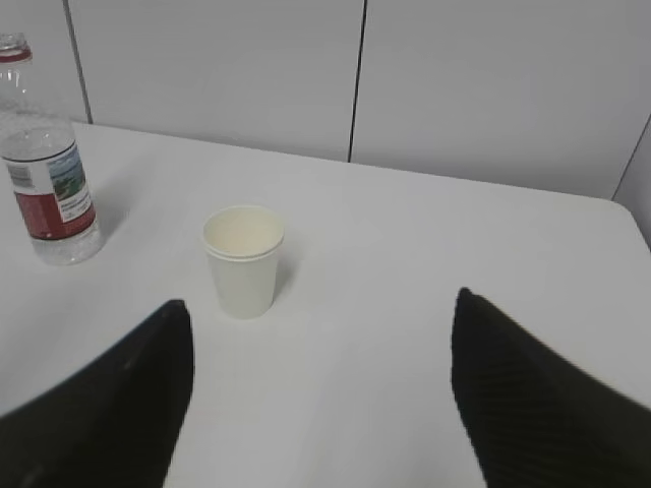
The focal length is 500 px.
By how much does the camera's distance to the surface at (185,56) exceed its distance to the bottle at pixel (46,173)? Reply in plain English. Something like 25.1 centimeters.
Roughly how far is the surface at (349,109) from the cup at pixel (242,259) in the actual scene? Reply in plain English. Estimated: 37.5 centimeters.
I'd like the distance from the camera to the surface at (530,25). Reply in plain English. It's roughly 62.6 centimeters from the lens.
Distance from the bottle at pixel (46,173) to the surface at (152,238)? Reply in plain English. Just about 14.0 centimeters.
